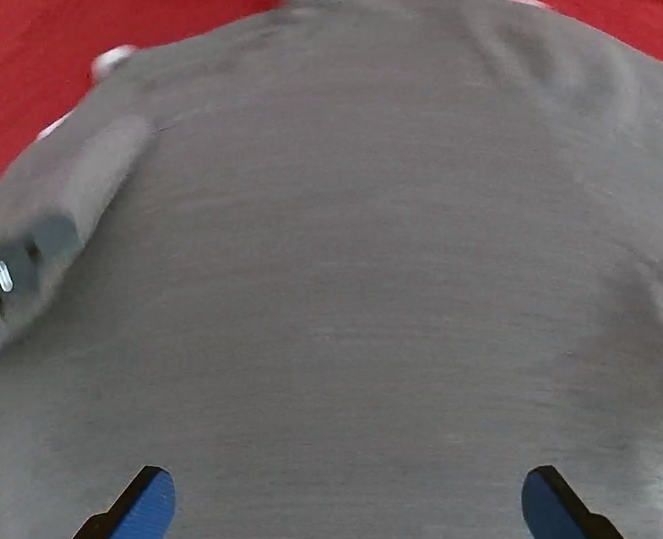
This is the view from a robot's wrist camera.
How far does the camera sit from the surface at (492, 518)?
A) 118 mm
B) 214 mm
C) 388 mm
A) 118 mm
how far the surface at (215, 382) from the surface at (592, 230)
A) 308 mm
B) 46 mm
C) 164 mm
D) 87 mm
C) 164 mm
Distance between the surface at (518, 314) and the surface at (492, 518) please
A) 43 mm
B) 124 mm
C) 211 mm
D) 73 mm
D) 73 mm
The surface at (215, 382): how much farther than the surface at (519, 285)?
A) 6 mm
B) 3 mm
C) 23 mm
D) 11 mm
C) 23 mm
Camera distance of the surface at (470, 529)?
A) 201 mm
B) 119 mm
B) 119 mm
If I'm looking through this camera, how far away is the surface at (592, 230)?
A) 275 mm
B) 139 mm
B) 139 mm
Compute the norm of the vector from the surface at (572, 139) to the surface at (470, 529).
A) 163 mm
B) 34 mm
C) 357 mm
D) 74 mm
A) 163 mm
